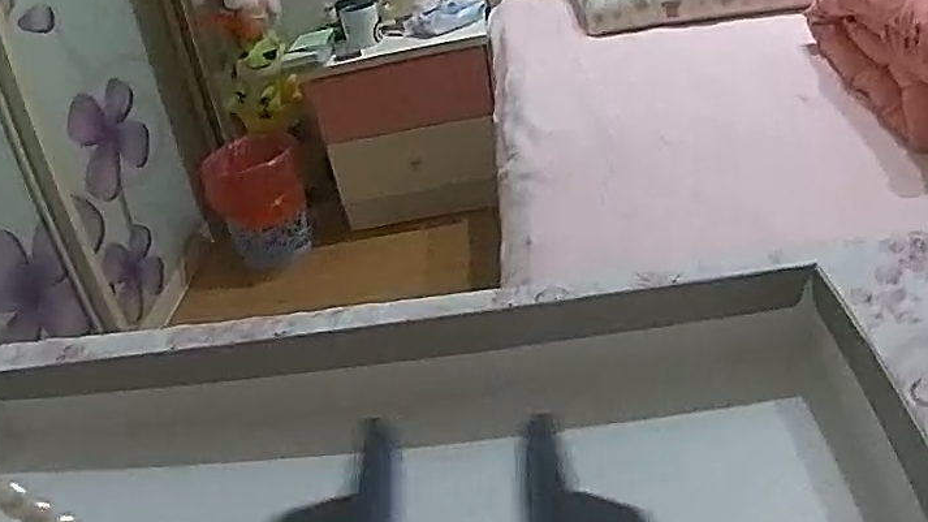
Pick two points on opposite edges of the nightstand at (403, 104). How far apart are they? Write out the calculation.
Actual size ~ 46.9 cm
Opposite edges: (392, 38), (423, 218)
Size in pixels = sqrt((423 - 392)**2 + (218 - 38)**2) = 183 px
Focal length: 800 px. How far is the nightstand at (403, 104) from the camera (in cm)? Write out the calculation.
Distance from the camera = focal length * actual size / size in pixels = 800 * 46.9 / 183 = 205.0 cm
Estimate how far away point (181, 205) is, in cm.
208.9
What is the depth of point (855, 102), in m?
1.169
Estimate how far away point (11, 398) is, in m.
0.292
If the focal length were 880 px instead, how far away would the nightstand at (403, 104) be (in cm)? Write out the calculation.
Distance from the camera = focal length * actual size / size in pixels = 880 * 46.9 / 183 = 225.5 cm
